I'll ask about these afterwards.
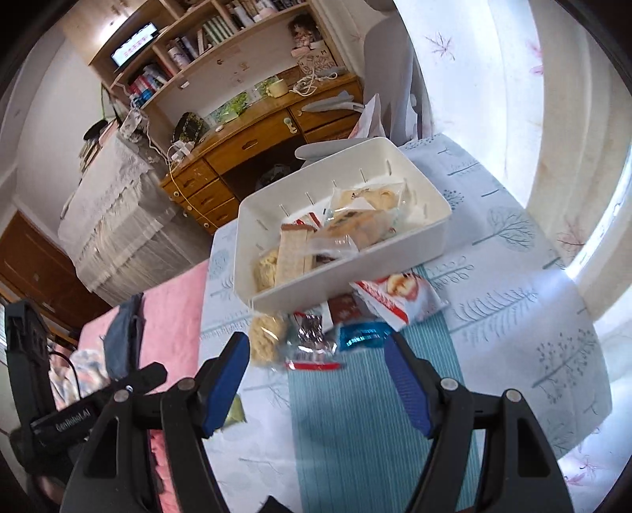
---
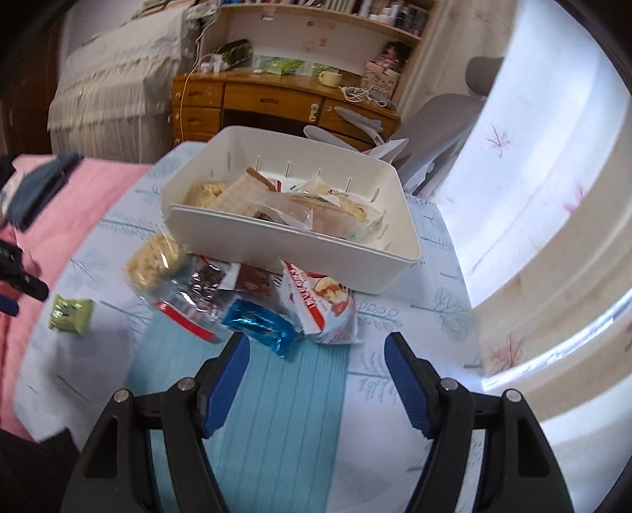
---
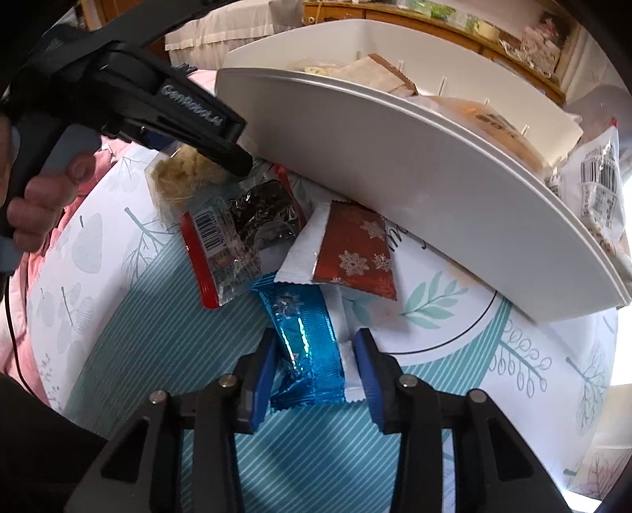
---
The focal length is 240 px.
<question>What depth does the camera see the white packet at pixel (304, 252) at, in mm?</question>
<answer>about 126 millimetres</answer>
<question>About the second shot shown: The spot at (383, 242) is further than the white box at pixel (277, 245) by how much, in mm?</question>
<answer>about 119 millimetres</answer>
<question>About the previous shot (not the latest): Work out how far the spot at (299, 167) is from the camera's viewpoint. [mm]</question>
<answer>about 429 millimetres</answer>
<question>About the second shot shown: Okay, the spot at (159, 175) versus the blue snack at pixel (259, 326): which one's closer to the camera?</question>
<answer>the blue snack at pixel (259, 326)</answer>
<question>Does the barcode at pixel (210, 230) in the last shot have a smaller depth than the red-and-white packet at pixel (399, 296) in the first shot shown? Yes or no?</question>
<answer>yes</answer>
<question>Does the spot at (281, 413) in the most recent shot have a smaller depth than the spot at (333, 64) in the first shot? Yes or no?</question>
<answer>yes</answer>
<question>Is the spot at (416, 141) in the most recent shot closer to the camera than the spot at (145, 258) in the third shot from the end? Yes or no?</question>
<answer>yes</answer>
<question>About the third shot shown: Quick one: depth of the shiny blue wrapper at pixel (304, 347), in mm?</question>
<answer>about 119 millimetres</answer>
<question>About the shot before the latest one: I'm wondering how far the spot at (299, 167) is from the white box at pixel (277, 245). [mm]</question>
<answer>about 242 millimetres</answer>
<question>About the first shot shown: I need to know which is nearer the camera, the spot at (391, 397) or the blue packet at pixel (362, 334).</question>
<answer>the spot at (391, 397)</answer>
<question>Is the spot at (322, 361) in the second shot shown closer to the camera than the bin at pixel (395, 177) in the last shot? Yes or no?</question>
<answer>no</answer>
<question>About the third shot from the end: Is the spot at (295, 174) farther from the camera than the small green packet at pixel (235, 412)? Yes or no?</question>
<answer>yes</answer>
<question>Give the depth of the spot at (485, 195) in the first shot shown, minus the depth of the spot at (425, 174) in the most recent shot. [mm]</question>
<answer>230 millimetres</answer>
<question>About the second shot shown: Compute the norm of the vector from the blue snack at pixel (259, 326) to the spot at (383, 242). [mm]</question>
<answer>about 238 millimetres</answer>
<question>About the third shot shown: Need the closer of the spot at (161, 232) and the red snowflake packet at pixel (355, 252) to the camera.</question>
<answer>the red snowflake packet at pixel (355, 252)</answer>
